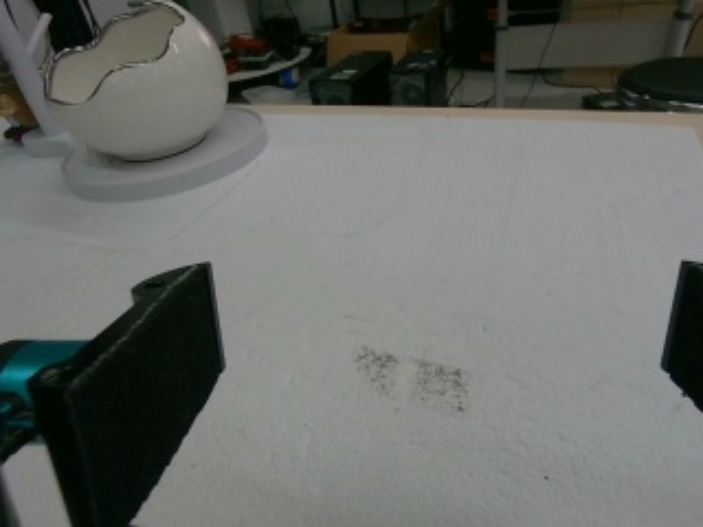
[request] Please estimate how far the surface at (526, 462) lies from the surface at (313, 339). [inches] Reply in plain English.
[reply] The actual distance between the surface at (526, 462) and the surface at (313, 339) is close to 4.2 inches.
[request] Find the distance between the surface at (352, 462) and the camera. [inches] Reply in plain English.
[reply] From where the picture was taken, the surface at (352, 462) is about 6.7 inches away.
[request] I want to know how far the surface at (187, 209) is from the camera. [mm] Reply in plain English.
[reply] Along the camera's viewing axis, the surface at (187, 209) is 347 millimetres out.
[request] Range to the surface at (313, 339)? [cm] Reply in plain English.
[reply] From where the picture was taken, the surface at (313, 339) is about 22.5 centimetres away.
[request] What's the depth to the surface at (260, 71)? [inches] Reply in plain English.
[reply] Along the camera's viewing axis, the surface at (260, 71) is 107.4 inches out.
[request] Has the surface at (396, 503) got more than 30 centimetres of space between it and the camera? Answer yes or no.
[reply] No
